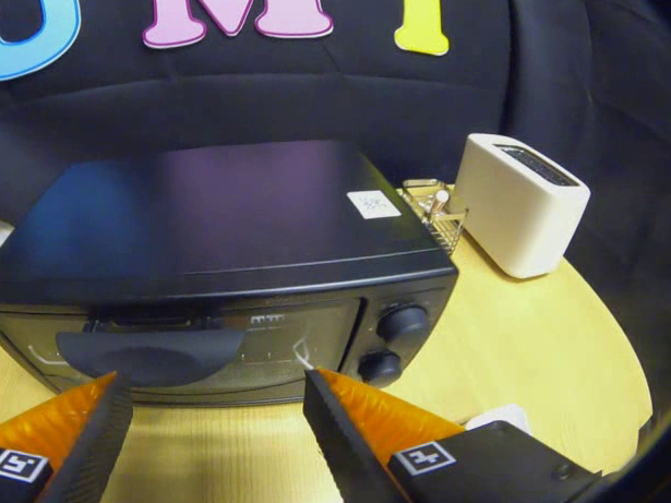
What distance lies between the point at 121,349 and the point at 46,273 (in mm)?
80

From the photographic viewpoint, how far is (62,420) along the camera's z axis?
0.079 meters

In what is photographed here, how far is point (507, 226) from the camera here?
48.6 centimetres

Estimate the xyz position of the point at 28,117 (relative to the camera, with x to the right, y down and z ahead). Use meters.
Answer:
(-0.549, -0.298, 0.438)

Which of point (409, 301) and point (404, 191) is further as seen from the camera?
point (404, 191)

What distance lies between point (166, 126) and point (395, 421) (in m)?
0.664

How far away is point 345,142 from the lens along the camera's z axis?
0.360 m

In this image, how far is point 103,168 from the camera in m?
0.278

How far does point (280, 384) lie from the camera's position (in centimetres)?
26.4

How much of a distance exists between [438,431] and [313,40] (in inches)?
27.73

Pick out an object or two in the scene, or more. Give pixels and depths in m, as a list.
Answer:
- closed toaster oven [213, 275]: 0.186 m

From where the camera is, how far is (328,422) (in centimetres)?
11.6

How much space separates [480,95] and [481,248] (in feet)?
1.801

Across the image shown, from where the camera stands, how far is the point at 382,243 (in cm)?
22.3

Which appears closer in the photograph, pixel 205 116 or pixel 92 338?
pixel 92 338

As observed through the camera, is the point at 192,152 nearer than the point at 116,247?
No

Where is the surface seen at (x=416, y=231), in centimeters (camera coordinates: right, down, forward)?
(5.5, -1.4, 23.7)

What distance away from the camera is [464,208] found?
0.475 meters
